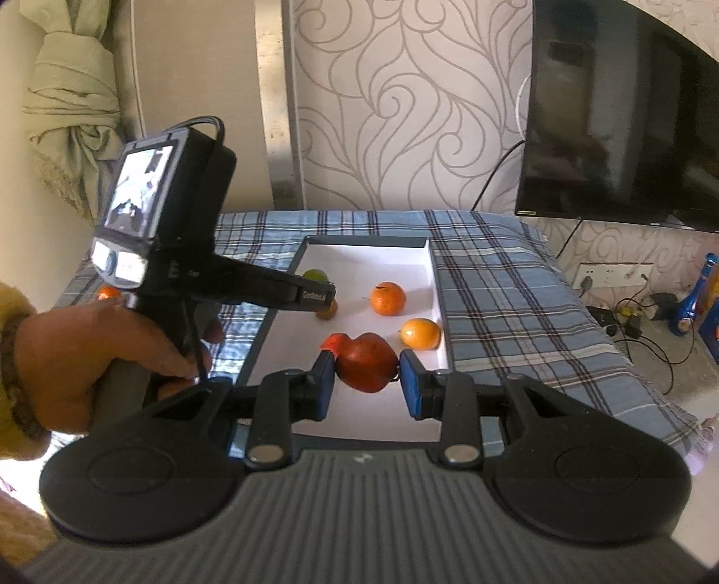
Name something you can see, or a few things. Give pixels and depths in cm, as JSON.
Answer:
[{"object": "red fruit", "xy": [366, 366], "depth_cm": 13.0}]

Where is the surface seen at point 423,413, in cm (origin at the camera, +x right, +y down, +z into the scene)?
(1.8, 4.2, 9.5)

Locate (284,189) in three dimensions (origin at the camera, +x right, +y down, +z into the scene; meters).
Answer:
(-0.159, -0.171, 0.633)

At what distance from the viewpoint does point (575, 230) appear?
2.394 ft

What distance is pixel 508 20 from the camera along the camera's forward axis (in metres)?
0.475

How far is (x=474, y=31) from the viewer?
49.8 centimetres

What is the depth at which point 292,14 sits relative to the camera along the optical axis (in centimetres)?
48.1

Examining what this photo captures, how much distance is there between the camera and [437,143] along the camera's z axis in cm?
63.8

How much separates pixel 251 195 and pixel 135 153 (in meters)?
0.526

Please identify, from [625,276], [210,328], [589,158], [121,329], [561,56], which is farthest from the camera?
[625,276]

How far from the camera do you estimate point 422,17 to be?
488 millimetres

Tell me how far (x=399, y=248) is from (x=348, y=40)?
0.423 metres

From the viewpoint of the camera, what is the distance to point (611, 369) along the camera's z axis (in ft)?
0.897

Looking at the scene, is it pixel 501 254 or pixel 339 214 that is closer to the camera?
pixel 501 254

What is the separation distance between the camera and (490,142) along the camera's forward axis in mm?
631

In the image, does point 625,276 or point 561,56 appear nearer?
point 561,56

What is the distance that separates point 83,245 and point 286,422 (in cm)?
84.9

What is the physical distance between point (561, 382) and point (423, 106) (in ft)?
1.807
